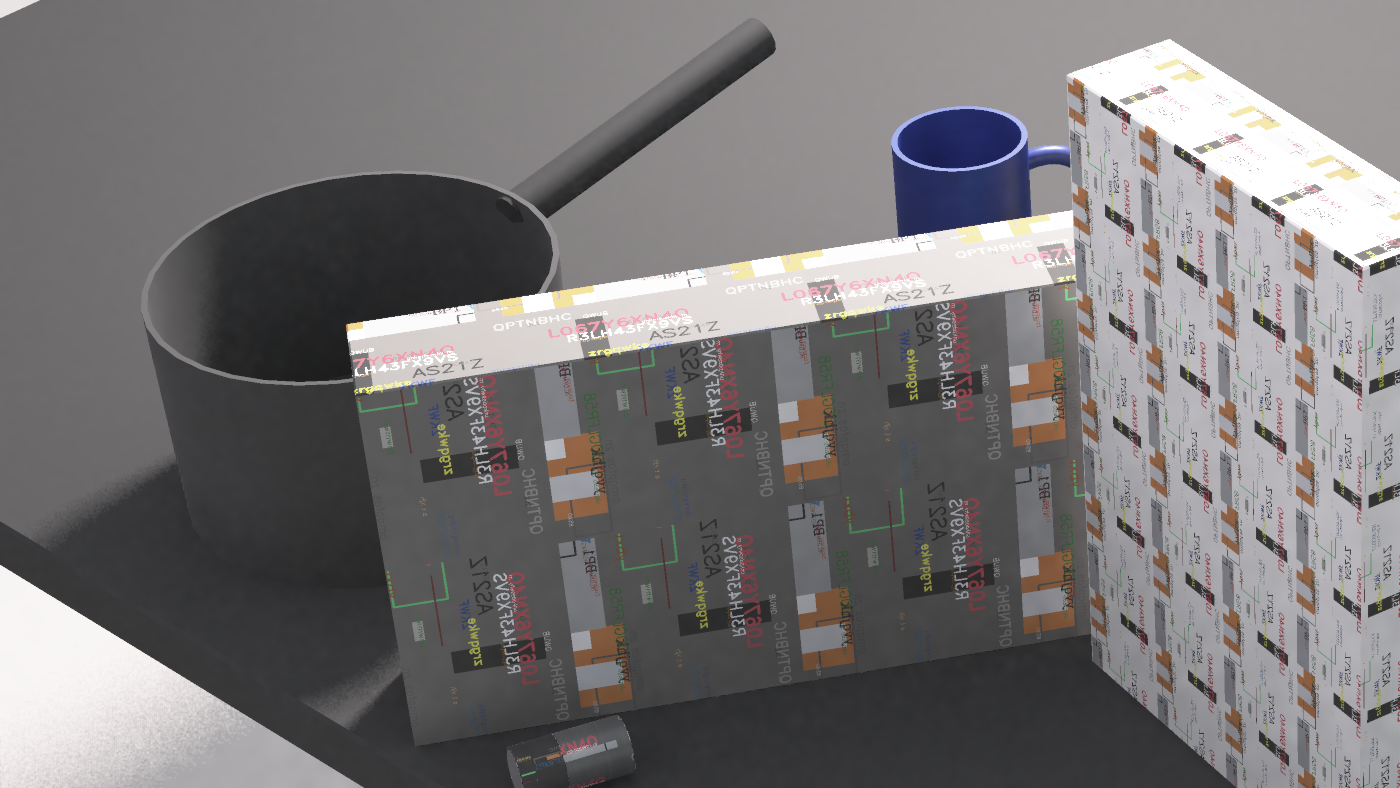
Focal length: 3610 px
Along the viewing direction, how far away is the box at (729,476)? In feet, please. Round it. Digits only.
5
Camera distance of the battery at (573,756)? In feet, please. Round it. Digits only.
5
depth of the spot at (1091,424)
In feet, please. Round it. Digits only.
5
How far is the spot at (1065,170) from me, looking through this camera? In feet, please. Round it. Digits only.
6
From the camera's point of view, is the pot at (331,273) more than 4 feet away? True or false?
true
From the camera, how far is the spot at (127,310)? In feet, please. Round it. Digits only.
6
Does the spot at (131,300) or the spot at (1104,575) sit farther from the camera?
spot at (131,300)
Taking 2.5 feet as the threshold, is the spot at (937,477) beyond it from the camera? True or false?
true
